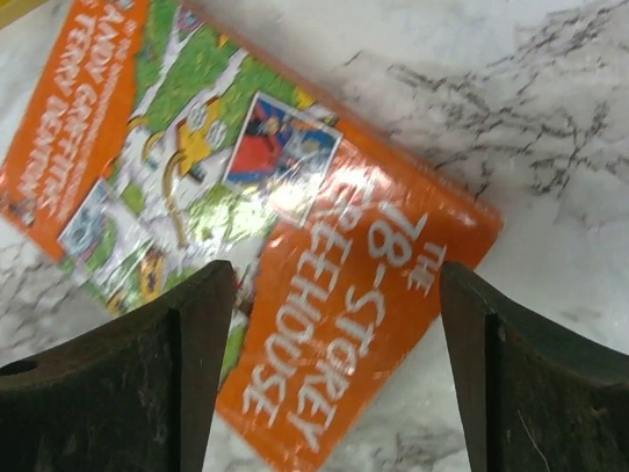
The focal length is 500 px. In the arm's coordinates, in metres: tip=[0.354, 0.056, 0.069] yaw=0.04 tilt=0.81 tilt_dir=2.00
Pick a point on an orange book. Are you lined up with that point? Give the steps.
Orange book: pixel (190, 159)
Where the gripper would land if lowered straight down: (371, 248)
Offset right in the picture ≈ -0.075 m
Offset up in the picture ≈ 0.031 m
Picture right, in the arm's axes = (cos(yaw), sin(yaw)) = (cos(0.04), sin(0.04)) = (0.999, 0.040)
Picture up, in the arm's axes = (-sin(yaw), cos(yaw)) = (-0.040, 0.999)
Move = offset right × picture right + offset up × picture up = -0.075 × (0.999, 0.040) + 0.031 × (-0.040, 0.999) = (-0.076, 0.028) m
Target = tip + move = (0.354, 0.056) + (-0.076, 0.028) = (0.278, 0.084) m
Length of the move = √((-0.076)² + 0.028²) = 0.081 m
Lined up (within 0.02 m)? 0.081 ≥ 0.02, so no
